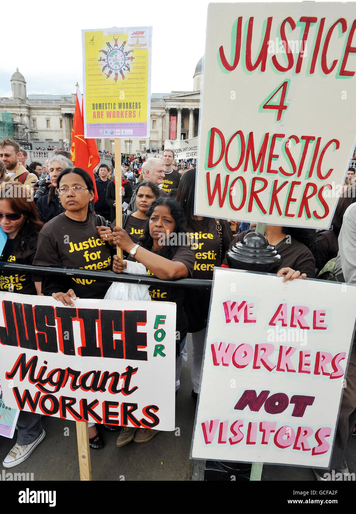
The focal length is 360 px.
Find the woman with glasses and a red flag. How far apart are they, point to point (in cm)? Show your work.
Woman with glasses: at (76, 247), depth ≈ 179.5 cm
Red flag: at (83, 145), depth ≈ 299.5 cm
Gap across the image ≈ 93.7 cm
Depth gap = 299.5 - 179.5 = 120.0 cm
Distance = √(gap across the image² + depth gap²) = √(93.7² + 120.0²) = 152.2 cm
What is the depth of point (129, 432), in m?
2.027
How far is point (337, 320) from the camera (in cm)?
141.9
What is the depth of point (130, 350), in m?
1.561
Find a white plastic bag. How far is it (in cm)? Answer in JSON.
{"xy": [130, 288], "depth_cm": 169.4}
